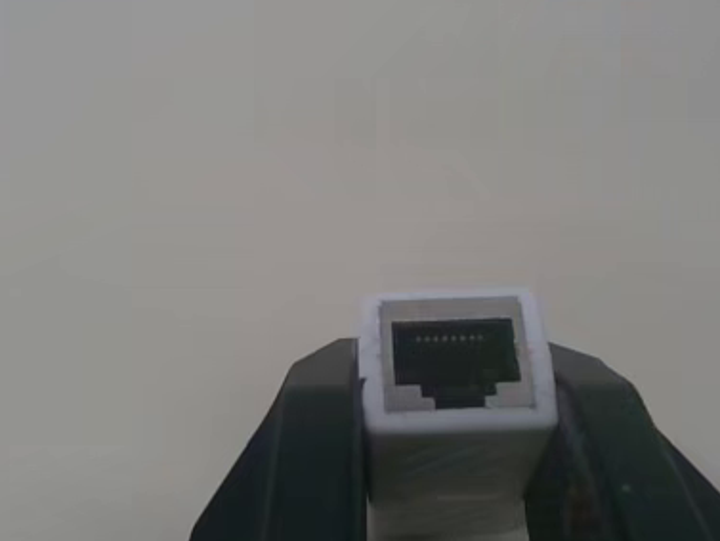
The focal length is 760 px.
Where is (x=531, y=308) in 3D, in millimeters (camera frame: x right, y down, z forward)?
(19, 4, 82)

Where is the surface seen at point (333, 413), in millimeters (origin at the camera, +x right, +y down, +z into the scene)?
(-3, 14, 72)

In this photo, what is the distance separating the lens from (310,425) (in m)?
0.070

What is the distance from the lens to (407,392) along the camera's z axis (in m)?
0.077

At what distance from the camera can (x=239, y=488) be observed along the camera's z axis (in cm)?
6.6

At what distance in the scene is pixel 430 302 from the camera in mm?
82

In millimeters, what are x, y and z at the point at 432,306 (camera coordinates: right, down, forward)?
(8, 4, 82)

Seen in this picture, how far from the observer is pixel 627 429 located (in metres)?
0.069

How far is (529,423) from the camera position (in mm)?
74

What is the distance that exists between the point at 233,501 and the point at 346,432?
0.039ft

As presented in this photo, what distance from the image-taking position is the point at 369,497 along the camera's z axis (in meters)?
0.088

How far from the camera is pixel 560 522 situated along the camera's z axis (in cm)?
7.3

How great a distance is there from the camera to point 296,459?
0.218 ft
